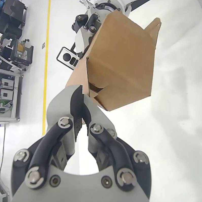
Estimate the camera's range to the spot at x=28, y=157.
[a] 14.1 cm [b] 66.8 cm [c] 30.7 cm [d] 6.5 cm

[d]

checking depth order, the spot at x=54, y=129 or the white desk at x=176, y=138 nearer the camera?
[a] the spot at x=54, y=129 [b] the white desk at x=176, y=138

[a]

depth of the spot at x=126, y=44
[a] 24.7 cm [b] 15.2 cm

[b]

